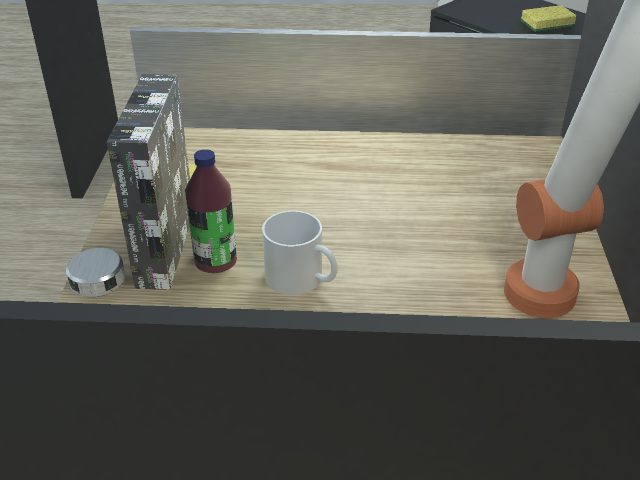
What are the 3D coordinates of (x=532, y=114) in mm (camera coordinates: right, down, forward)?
(435, -257, 1626)

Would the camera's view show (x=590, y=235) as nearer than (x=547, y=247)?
No

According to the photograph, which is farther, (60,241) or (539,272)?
(60,241)

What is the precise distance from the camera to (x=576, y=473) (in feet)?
2.222

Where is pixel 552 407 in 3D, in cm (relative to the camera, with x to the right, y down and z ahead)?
(18.4, 13.3, 62.8)

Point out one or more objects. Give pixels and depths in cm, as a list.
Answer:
- box (152, 179): 109.1 cm
- bottle (210, 216): 117.9 cm

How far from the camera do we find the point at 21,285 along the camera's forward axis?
7.242ft

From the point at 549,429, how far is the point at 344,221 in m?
0.747

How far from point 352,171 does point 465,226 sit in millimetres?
253

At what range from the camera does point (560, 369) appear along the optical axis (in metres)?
0.602

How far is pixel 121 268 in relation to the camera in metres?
1.211

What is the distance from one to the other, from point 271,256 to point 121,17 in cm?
290.0

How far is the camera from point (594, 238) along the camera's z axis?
1313mm

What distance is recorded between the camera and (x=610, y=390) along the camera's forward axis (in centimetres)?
61.3

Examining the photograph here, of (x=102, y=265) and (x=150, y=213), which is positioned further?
(x=102, y=265)

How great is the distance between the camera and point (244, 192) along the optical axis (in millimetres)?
1424

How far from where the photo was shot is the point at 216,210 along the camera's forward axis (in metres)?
1.176

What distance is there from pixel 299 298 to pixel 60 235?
55.53 inches
